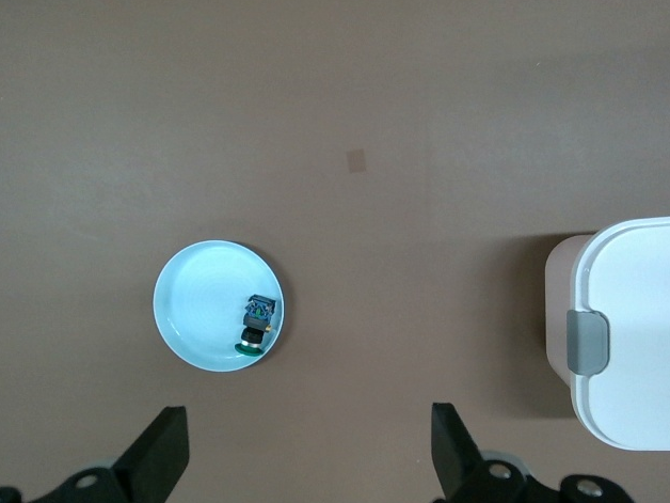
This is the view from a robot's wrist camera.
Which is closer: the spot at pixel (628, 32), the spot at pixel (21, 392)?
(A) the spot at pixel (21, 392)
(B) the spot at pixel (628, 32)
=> B
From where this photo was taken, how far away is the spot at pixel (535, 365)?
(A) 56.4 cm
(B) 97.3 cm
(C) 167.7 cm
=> A
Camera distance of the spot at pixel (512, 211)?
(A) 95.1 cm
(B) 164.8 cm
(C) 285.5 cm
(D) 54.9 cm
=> D
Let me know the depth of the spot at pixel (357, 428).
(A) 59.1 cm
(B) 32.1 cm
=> A
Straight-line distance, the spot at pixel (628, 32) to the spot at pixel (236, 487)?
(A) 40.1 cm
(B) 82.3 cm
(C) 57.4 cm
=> B
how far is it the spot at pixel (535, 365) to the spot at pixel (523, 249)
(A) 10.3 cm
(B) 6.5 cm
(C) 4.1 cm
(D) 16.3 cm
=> D
